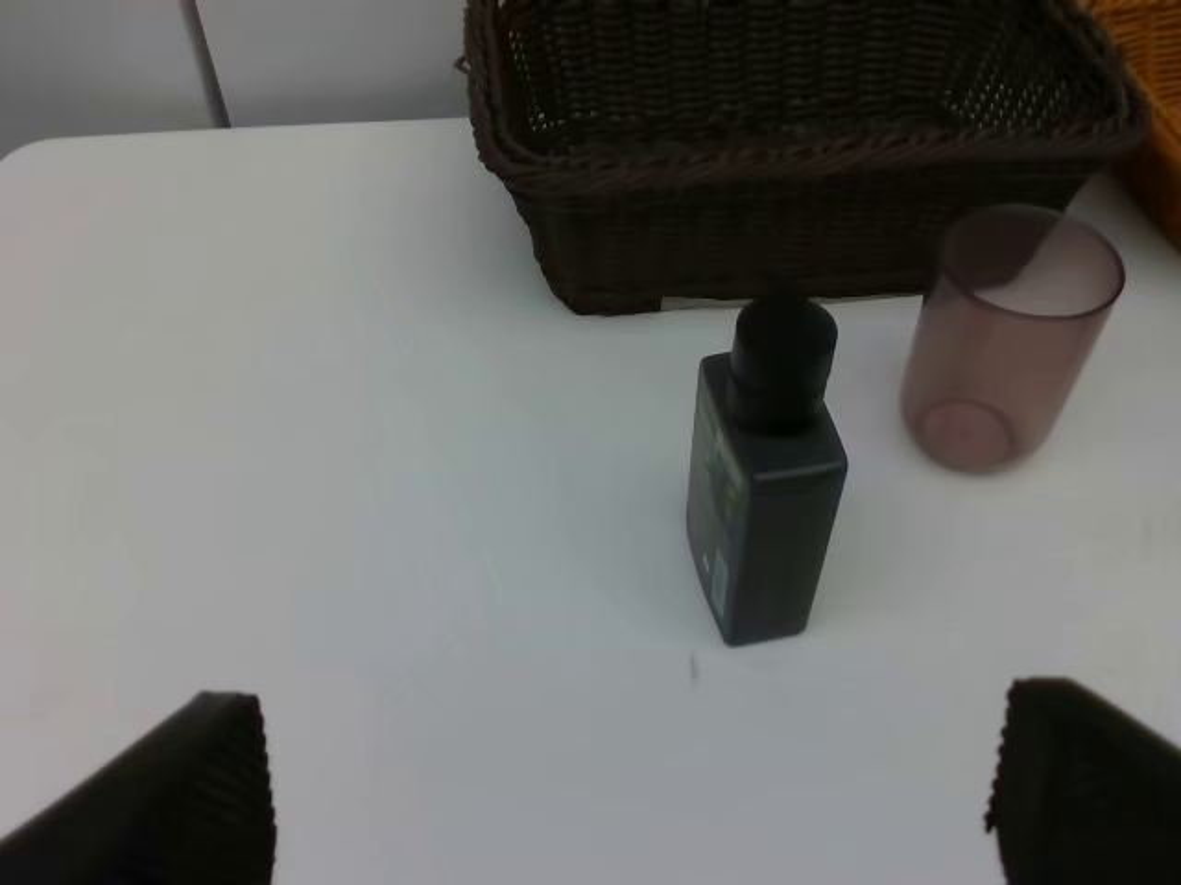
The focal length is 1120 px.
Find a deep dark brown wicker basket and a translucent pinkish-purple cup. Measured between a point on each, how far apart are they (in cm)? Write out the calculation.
Deep dark brown wicker basket: pixel (792, 201), depth ≈ 49.1 cm
Translucent pinkish-purple cup: pixel (1004, 340), depth ≈ 42.2 cm
Gap in the image plane ≈ 9.4 cm
Depth gap = 49.1 - 42.2 = 6.9 cm
Straight-line distance = √(gap in the image plane² + depth gap²) = √(9.4² + 6.9²) = 11.7 cm
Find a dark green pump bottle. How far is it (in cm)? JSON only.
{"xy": [766, 496], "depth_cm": 36.0}
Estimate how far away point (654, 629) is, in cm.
43.6
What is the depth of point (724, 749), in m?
0.40
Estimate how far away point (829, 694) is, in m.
0.42
